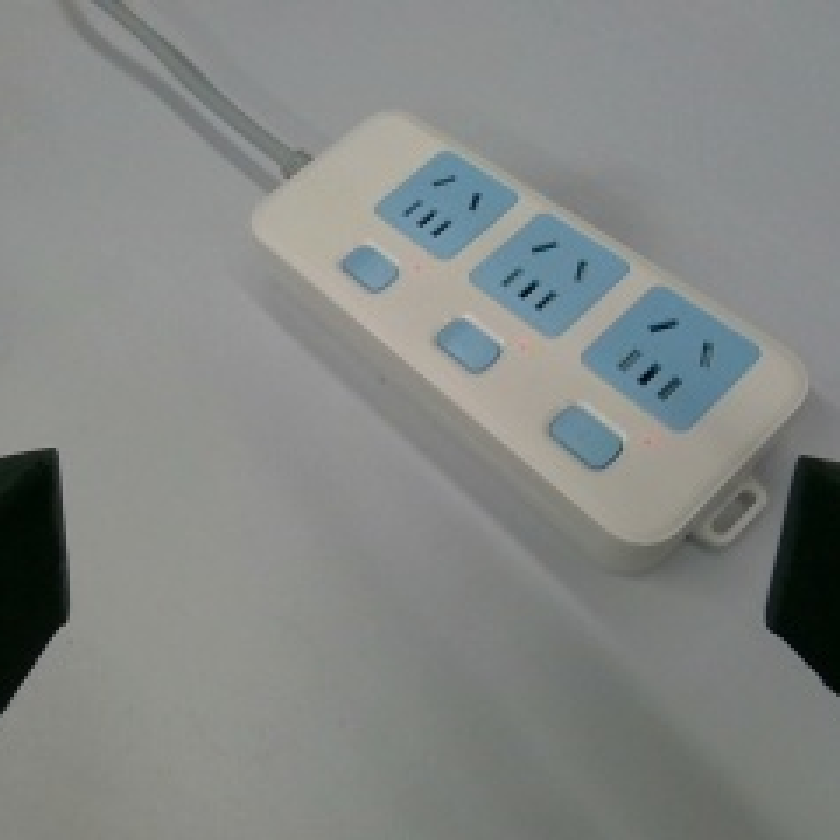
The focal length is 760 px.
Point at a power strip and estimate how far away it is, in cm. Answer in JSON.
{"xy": [603, 383], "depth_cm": 20.1}
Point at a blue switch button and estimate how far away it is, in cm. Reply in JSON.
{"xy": [579, 428], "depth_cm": 19.7}
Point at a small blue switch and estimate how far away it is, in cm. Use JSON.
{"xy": [369, 264], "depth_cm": 23.4}
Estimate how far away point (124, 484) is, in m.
0.25
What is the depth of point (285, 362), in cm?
25.8
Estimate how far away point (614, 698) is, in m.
0.19
